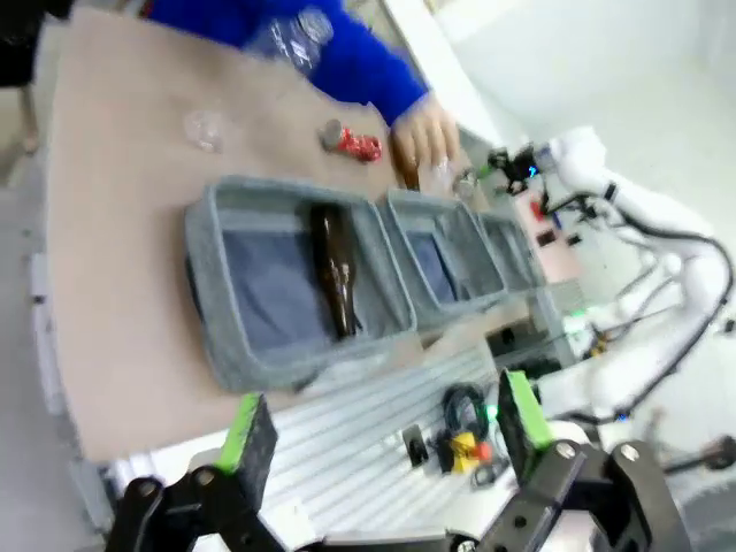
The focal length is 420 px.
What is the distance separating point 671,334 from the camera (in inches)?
31.05

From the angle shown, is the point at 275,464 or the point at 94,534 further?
the point at 94,534

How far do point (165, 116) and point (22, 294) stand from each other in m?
0.886

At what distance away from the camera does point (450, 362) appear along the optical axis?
3.385ft

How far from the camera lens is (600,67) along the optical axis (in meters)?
2.567

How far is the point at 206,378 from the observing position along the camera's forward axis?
40.8 cm

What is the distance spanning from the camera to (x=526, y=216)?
2.045 meters

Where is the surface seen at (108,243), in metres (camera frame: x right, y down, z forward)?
(-0.268, -0.041, 0.372)

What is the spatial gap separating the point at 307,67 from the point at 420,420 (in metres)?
0.715

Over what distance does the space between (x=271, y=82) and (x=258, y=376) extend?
32.6cm

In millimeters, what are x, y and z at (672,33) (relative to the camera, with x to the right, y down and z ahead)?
(2357, -1931, 2183)

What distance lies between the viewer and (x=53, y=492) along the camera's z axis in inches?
30.38

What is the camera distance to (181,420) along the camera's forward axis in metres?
0.369

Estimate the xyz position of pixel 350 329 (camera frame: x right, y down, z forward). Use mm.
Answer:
(-25, 63, 561)

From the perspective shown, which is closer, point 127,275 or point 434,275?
point 127,275

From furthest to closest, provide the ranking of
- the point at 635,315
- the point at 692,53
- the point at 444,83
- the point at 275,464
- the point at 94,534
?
the point at 692,53 > the point at 635,315 > the point at 444,83 > the point at 94,534 > the point at 275,464

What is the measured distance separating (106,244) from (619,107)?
389.7 centimetres

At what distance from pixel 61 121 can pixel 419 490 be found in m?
0.863

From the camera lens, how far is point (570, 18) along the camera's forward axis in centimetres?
200.5

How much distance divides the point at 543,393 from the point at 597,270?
9.251ft

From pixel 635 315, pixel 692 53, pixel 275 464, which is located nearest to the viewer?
pixel 275 464

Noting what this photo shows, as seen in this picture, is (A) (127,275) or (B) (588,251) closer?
(A) (127,275)

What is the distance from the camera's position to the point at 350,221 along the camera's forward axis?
0.629m
